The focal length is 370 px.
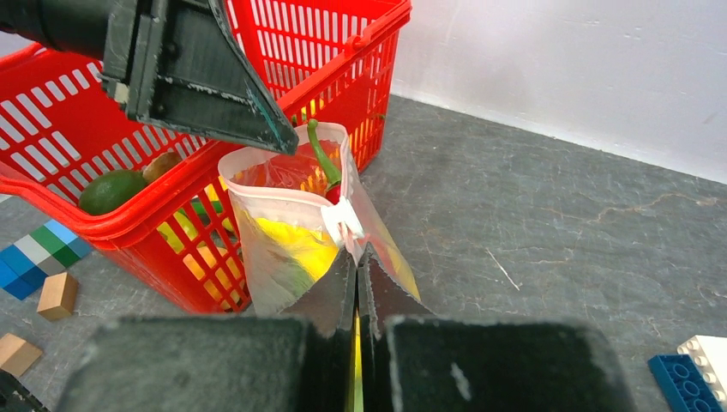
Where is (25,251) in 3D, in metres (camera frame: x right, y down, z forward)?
(-0.437, 0.057, 0.477)

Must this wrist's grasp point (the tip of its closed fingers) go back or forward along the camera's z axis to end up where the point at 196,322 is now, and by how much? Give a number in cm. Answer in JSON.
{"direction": "back", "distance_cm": 11.6}

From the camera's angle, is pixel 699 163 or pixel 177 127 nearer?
pixel 177 127

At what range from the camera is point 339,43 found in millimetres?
552

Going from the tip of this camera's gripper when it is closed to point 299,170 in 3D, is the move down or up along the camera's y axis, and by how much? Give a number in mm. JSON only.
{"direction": "up", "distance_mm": 39}

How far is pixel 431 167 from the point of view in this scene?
1.995 ft

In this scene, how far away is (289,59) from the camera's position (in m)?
0.625

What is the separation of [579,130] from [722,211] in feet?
0.744

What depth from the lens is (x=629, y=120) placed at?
59.5 cm

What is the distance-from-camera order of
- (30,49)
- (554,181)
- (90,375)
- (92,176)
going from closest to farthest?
(90,375), (30,49), (92,176), (554,181)

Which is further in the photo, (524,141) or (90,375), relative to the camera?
(524,141)

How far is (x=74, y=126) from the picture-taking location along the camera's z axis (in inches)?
17.66

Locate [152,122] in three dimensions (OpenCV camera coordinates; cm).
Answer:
(-10.3, -4.2, 18.1)

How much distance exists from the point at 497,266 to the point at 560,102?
0.344 m

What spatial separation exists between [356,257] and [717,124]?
0.684 meters

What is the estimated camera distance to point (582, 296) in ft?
1.452

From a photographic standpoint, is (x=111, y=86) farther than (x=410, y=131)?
No

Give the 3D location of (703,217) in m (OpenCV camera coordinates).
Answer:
(0.484, 0.014, 0.520)

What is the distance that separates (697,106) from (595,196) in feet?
0.633

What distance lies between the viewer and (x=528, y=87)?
645 mm

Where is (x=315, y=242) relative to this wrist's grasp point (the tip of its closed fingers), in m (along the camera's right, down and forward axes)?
(-0.018, -0.002, 0.007)

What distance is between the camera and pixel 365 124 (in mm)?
521

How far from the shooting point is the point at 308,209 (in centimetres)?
15.2

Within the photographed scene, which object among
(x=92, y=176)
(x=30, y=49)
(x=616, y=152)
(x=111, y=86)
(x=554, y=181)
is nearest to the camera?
(x=111, y=86)

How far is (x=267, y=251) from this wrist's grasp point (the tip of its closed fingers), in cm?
4.9

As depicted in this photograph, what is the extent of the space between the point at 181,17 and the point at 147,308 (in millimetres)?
389

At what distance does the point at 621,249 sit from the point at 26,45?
960 millimetres
